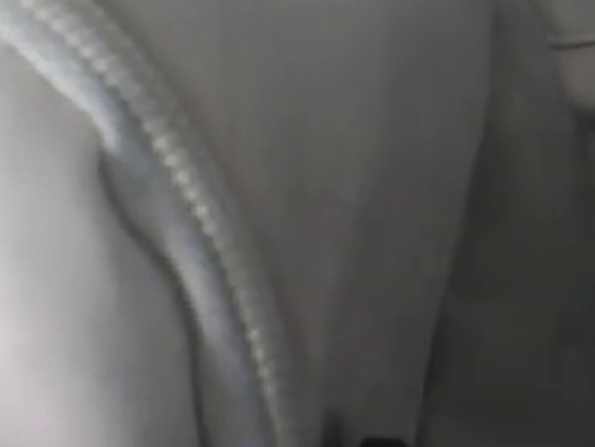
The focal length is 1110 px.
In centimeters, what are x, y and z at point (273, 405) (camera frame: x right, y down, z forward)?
(-0.2, 1.6, 9.9)

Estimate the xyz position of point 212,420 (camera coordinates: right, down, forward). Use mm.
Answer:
(-8, 18, 99)

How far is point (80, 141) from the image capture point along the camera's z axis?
9.9cm

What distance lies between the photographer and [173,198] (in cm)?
9.8

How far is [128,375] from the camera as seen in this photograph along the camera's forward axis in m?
0.097

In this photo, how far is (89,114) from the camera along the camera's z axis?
9.9 cm

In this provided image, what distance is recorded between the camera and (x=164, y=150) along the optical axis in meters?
0.098

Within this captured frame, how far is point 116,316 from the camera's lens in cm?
9.7

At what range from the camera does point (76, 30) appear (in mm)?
99

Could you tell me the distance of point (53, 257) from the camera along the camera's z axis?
0.098 metres

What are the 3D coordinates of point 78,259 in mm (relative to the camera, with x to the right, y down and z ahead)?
(-19, 3, 98)

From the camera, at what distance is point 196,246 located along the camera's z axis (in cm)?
9.8
